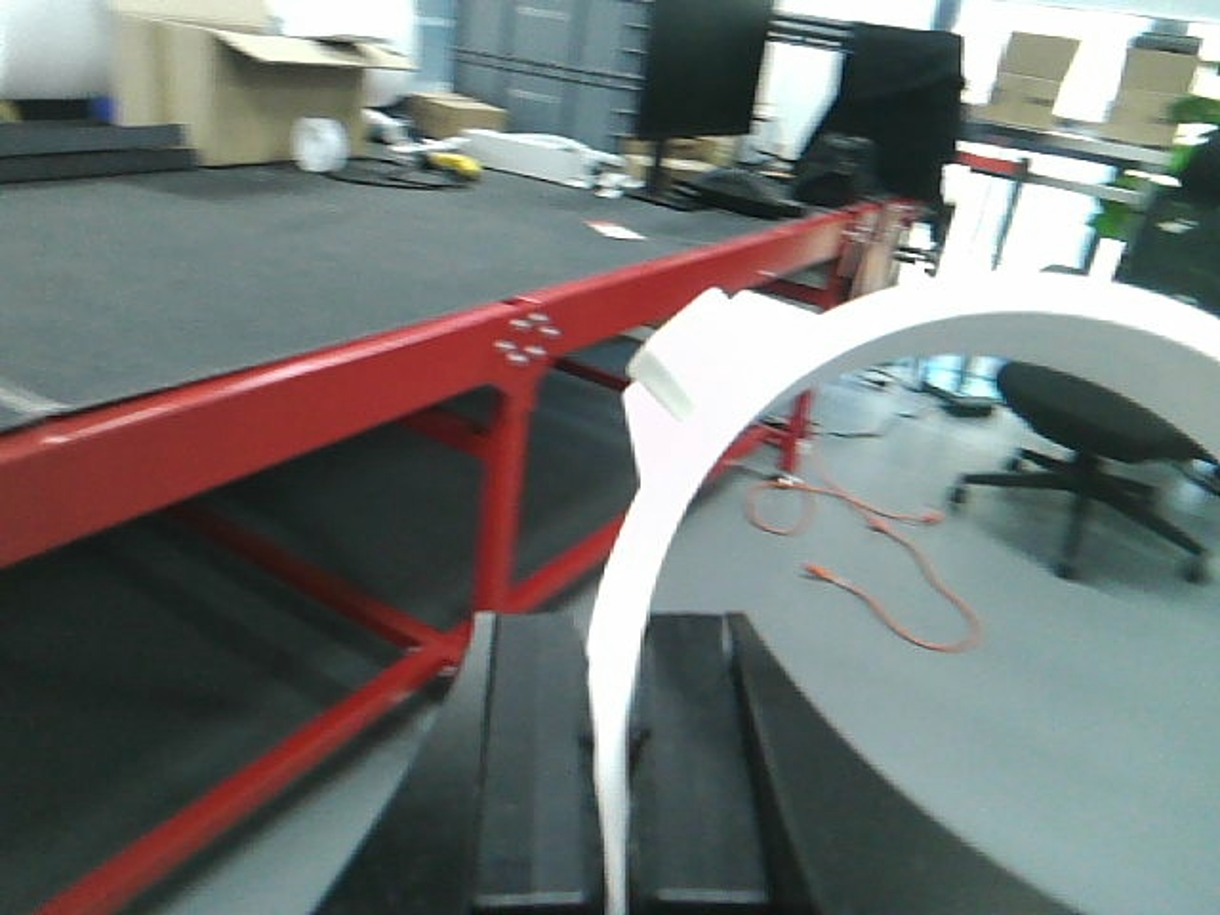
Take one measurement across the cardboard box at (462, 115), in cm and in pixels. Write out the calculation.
Real span ≈ 23.8 cm
Endpoints: (410, 115), (506, 115)
Span in pixels = 506 - 410 = 96 px
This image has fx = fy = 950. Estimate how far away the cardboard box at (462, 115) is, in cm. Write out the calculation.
Depth = focal length × real span / span in pixels = 950 × 23.8 / 96 = 235.5 cm
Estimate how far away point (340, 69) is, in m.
1.95
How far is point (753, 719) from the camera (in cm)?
9.1
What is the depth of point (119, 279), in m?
1.18
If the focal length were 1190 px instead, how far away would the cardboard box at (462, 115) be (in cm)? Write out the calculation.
Depth = focal length × real span / span in pixels = 1190 × 23.8 / 96 = 295.0 cm
